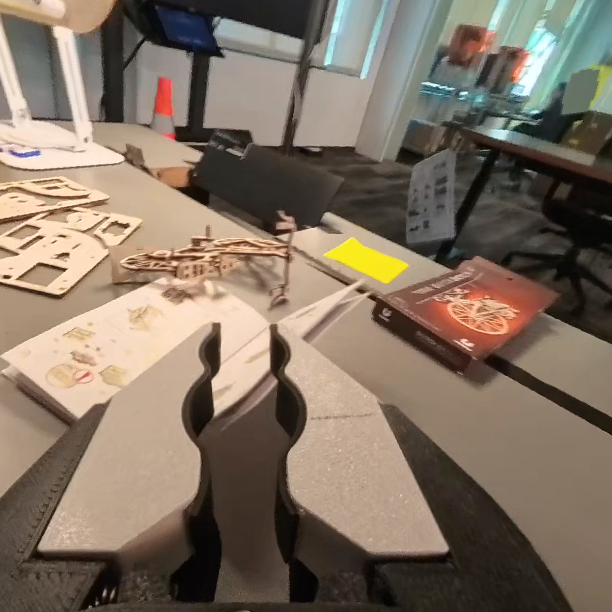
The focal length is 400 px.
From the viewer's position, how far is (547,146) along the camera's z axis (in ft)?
7.581

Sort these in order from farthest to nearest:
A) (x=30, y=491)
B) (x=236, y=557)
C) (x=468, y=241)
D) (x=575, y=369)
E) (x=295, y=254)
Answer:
(x=468, y=241)
(x=295, y=254)
(x=575, y=369)
(x=236, y=557)
(x=30, y=491)

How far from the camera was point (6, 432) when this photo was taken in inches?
6.68

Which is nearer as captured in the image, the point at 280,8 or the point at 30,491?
the point at 30,491

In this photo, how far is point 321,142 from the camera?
4979mm

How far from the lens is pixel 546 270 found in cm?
293.9

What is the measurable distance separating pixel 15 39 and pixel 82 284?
2.944 meters

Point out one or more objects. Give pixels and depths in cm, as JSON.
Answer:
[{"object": "instruction booklet", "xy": [91, 350], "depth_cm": 21.7}]

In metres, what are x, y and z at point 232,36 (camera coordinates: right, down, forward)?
(-0.617, -2.060, 3.373)

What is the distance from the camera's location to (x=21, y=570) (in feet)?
0.163

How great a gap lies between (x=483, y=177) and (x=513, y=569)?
263.6cm

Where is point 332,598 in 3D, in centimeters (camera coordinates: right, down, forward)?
(0.4, 4.2, 5.3)

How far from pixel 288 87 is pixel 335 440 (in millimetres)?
4492

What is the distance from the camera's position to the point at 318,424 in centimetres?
8.8

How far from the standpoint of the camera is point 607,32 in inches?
222.37

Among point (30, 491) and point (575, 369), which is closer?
point (30, 491)

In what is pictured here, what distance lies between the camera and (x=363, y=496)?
71mm

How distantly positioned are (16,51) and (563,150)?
120.68 inches
